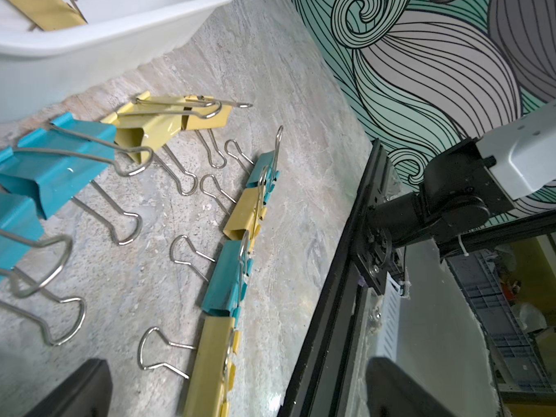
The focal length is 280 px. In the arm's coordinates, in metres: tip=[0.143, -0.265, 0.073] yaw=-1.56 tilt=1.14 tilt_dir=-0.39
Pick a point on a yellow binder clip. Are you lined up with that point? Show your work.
Yellow binder clip: pixel (211, 384)
Where the gripper would land if lowered straight down: (151, 377)
Gap right in the picture ≈ 0.026 m
Gap up in the picture ≈ -0.002 m
Picture right, in the arm's axes = (cos(yaw), sin(yaw)) = (cos(-1.56), sin(-1.56)) = (0.011, -1.000)
Picture up, in the arm's axes = (-sin(yaw), cos(yaw)) = (1.000, 0.011)
Move = gap right × picture right + gap up × picture up = 0.026 × (0.011, -1.000) + (-0.002) × (1.000, 0.011) = (-0.002, -0.026) m
Target = tip + move = (0.143, -0.265) + (-0.002, -0.026) = (0.141, -0.291) m
Length of the move = √((-0.002)² + (-0.026)²) = 0.026 m
Lined up (within 0.02 m)? 0.026 ≥ 0.02, so no
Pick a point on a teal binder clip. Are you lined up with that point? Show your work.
Teal binder clip: pixel (55, 161)
Where the gripper would land if lowered straight down: (151, 377)
Gap right in the picture ≈ -0.071 m
Gap up in the picture ≈ 0.077 m
Picture right, in the arm's axes = (cos(yaw), sin(yaw)) = (cos(-1.56), sin(-1.56)) = (0.011, -1.000)
Picture up, in the arm's axes = (-sin(yaw), cos(yaw)) = (1.000, 0.011)
Move = gap right × picture right + gap up × picture up = -0.071 × (0.011, -1.000) + 0.077 × (1.000, 0.011) = (0.076, 0.072) m
Target = tip + move = (0.143, -0.265) + (0.076, 0.072) = (0.219, -0.193) m
Length of the move = √(0.076² + 0.072²) = 0.105 m
Lined up (within 0.02 m)? 0.105 ≥ 0.02, so no
